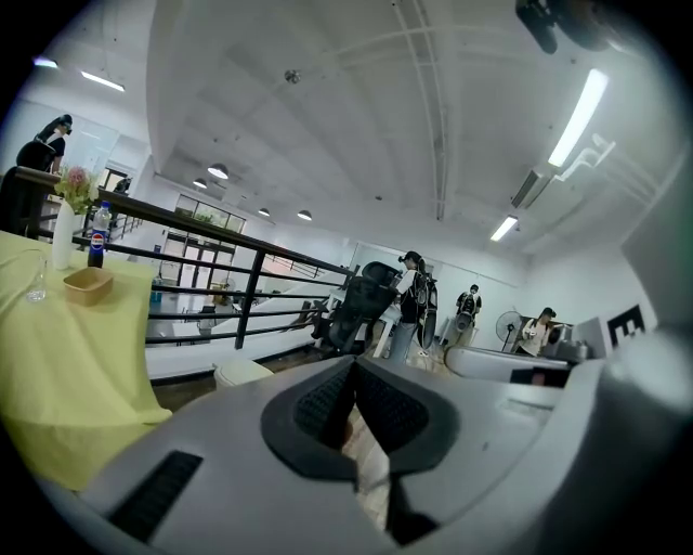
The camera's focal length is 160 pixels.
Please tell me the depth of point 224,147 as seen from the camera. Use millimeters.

roughly 3175 millimeters

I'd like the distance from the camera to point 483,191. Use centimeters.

roughly 266.5 centimeters

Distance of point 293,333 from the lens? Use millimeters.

roughly 1816 millimeters

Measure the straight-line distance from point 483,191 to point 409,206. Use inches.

roughly 93.3 inches

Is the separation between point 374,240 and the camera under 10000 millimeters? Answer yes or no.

yes

